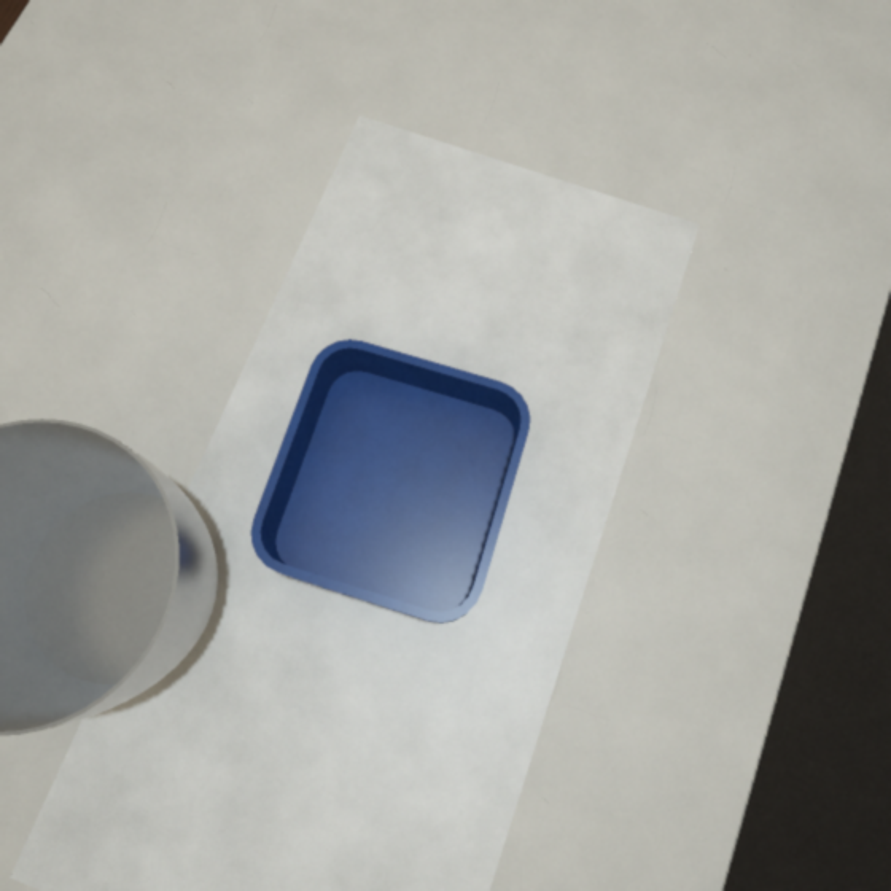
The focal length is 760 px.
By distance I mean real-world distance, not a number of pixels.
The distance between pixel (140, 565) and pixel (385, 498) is 17.1 centimeters.
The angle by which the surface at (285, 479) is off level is 89 degrees.
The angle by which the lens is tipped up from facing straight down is 14 degrees.
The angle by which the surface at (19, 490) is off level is 81 degrees.
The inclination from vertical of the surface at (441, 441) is 90 degrees.
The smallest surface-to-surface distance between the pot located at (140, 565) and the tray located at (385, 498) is 2.4 centimeters.
